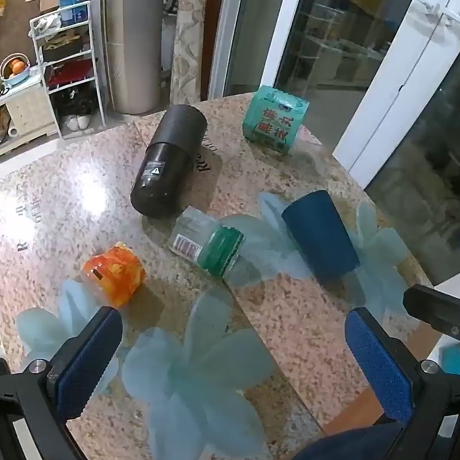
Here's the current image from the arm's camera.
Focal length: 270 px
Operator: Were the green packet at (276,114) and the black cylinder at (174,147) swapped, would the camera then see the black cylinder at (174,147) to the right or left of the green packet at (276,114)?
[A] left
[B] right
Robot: [B]
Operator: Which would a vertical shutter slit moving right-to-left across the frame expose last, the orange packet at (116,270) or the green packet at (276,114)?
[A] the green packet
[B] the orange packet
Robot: [B]
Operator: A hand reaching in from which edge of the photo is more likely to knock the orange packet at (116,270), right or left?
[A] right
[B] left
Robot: [B]
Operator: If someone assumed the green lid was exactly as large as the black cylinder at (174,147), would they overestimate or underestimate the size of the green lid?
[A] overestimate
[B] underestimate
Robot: [A]
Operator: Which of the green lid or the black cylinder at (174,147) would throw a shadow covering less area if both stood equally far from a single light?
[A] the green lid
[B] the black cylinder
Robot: [A]
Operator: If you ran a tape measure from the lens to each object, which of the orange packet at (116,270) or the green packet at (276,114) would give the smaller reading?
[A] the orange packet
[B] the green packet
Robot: [A]
